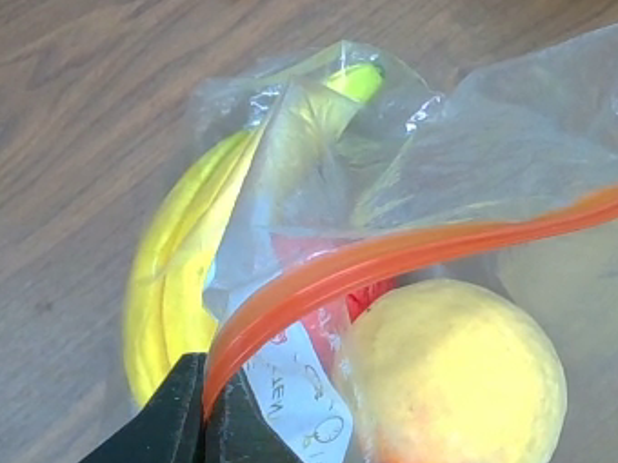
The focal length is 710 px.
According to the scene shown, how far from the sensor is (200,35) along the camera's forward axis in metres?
0.341

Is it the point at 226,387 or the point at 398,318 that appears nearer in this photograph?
the point at 226,387

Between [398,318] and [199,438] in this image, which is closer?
[199,438]

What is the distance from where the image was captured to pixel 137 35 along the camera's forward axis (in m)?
0.339

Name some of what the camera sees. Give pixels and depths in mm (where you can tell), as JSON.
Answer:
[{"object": "banana", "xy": [169, 271]}, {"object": "orange", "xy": [458, 393], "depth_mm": 214}]

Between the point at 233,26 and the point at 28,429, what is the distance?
0.701 ft

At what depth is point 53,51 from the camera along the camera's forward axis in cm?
33.6

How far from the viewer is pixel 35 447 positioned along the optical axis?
1.028ft

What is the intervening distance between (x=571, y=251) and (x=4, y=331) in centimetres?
26.7

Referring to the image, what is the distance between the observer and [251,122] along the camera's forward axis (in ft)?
1.102

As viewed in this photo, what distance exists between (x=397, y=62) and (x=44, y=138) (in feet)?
0.564

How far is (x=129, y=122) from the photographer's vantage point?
1.096ft

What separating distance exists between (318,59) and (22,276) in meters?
0.174

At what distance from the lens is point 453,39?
349 millimetres

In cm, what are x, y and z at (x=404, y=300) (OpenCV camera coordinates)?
(3.1, 2.3, 23.7)

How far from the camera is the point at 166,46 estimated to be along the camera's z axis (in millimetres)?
340

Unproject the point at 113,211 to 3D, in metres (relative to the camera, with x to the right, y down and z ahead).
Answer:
(-0.092, -0.009, 0.329)

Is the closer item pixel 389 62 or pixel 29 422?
pixel 29 422
